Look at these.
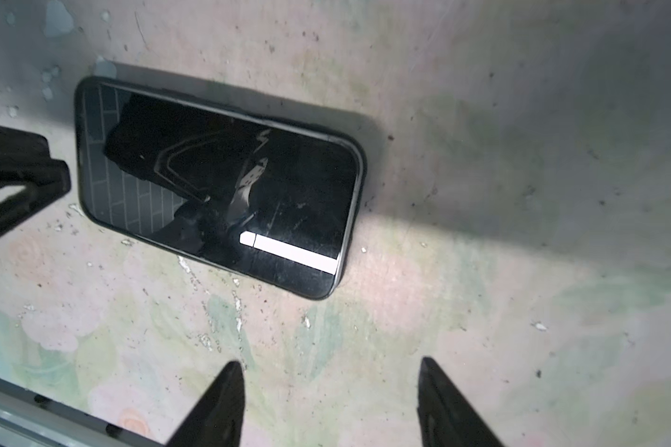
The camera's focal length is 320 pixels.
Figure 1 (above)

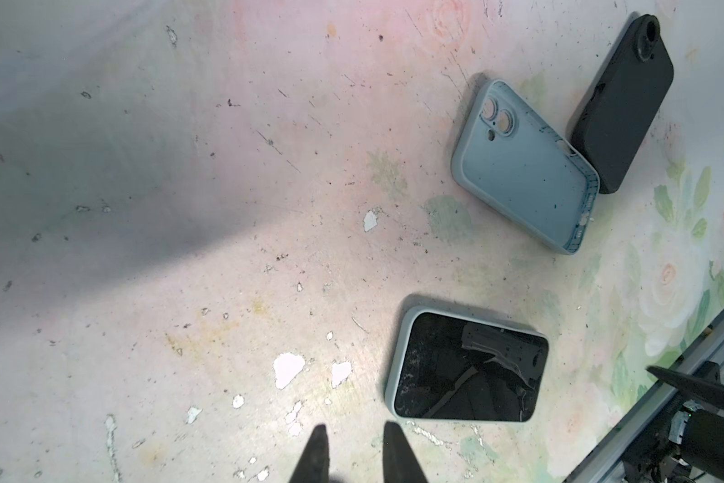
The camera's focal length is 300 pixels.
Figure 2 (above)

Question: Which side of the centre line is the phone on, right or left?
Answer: Right.

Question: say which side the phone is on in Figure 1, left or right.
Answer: Left.

